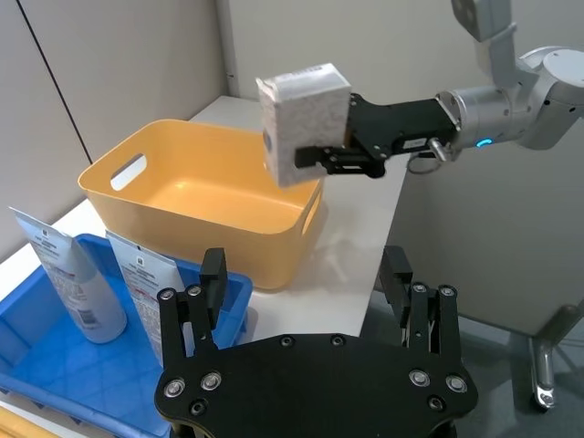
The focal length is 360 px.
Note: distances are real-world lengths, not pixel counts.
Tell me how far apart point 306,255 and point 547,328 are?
3.714 ft

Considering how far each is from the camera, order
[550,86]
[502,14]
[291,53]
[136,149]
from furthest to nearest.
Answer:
[291,53] > [136,149] > [550,86] > [502,14]

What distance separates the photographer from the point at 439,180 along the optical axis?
0.960 m

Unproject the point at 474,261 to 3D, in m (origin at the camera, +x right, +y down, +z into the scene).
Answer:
(0.569, 0.131, 1.111)

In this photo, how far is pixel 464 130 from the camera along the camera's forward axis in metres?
0.317

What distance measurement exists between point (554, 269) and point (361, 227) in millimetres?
799

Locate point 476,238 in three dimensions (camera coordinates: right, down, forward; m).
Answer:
(0.546, 0.057, 1.050)

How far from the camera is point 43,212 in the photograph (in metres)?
0.565

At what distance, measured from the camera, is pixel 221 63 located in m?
0.943

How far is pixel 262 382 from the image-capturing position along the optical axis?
9.9 centimetres

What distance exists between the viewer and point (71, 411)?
0.975 ft

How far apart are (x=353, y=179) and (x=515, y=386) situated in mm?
1055

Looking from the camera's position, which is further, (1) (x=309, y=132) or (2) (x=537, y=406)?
(2) (x=537, y=406)

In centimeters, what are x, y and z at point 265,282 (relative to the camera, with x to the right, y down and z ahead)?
(-3.4, 8.1, 46.3)

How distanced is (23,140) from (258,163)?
0.335 m

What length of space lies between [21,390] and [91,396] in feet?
0.249

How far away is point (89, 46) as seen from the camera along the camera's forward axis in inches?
21.82

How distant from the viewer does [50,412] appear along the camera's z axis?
35.4 centimetres

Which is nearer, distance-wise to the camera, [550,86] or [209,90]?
[550,86]

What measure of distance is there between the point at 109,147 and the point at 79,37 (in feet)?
0.626

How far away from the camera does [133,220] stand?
45.2 cm

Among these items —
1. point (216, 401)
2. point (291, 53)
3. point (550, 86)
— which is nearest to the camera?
point (216, 401)

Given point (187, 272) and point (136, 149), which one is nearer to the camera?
point (187, 272)
